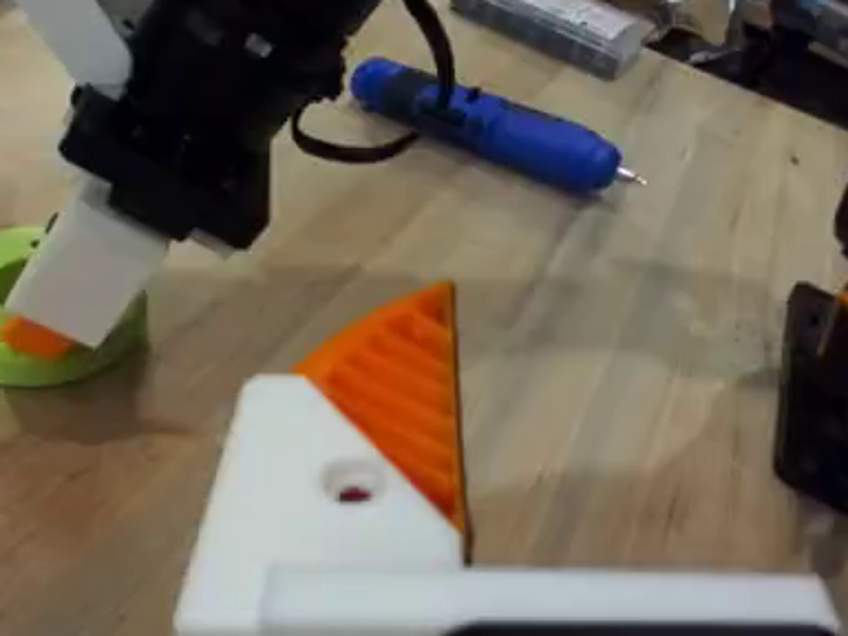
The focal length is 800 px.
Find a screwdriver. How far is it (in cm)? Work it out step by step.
Position in the image: (500, 129)
Endpoints: (488, 158), (508, 102)
Apparent span = √((508 - 488)² + (158 - 102)²) = 59 px
Physical span ≈ 4.2 cm
Distance from the camera = focal length · physical span / apparent span = 800 · 4.2 / 59 = 56.9 cm
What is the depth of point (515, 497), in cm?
35.5
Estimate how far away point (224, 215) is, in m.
0.259
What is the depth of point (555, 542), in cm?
34.3
